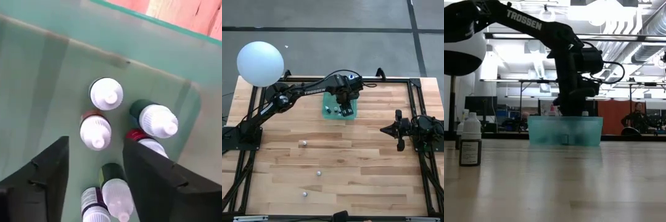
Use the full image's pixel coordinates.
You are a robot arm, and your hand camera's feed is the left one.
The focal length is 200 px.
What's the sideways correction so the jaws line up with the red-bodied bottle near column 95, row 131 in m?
left 0.003 metres
